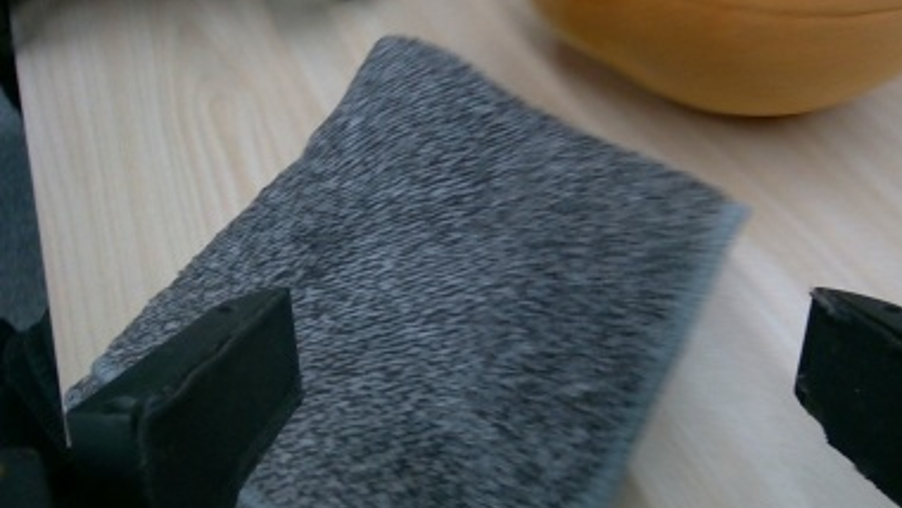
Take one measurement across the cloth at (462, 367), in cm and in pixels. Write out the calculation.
Real size ~ 14.2 cm
Edge pixels: (215, 241), (629, 453)
Size in the image = sqrt((629 - 215)**2 + (453 - 241)**2) = 465 px
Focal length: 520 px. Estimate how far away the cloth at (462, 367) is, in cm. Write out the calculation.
Distance from the camera = focal length * real size / size in the image = 520 * 14.2 / 465 = 15.9 cm
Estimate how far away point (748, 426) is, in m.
0.139
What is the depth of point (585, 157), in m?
0.176
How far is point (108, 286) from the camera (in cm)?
16.3
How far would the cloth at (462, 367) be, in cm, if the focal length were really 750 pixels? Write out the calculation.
Distance from the camera = focal length * real size / size in the image = 750 * 14.2 / 465 = 22.9 cm
